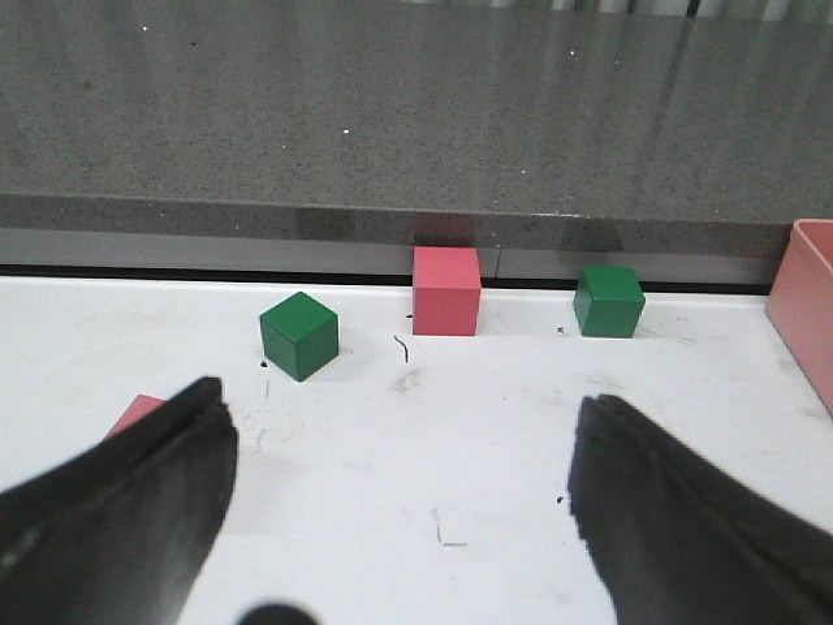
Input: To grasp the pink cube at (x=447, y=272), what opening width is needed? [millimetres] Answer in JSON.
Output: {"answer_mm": 57}
